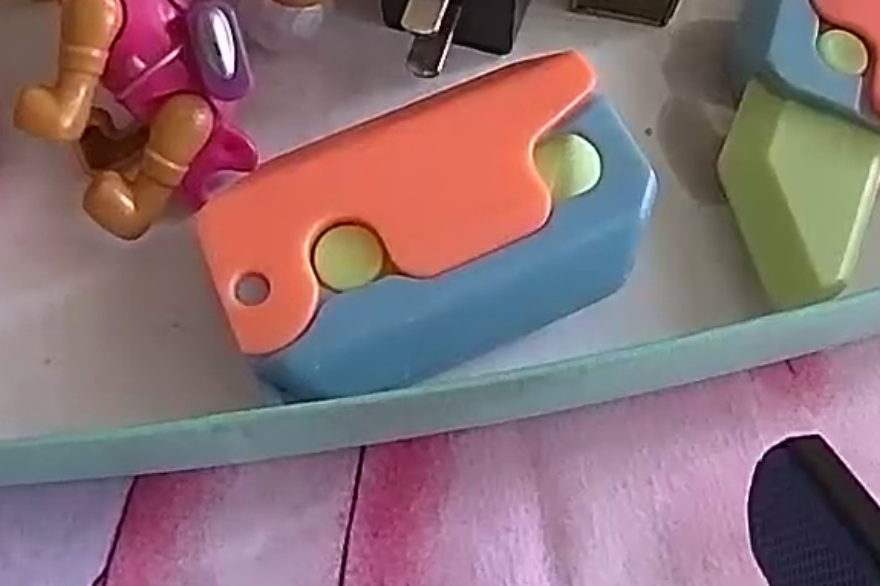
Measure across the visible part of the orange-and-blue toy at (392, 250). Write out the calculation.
True span ≈ 6.8 cm
Edge pixels: (226, 321), (637, 146)
Span in pixels = sqrt((637 - 226)^2 + (321 - 146)^2) = 447 px
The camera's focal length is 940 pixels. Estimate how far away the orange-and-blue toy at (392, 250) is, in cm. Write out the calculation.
Depth = focal length * true span / span in pixels = 940 * 6.8 / 447 = 14.3 cm
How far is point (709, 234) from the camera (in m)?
0.155
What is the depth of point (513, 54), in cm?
17.7
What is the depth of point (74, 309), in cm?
15.9
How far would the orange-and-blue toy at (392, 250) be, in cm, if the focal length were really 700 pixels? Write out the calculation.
Depth = focal length * true span / span in pixels = 700 * 6.8 / 447 = 10.6 cm
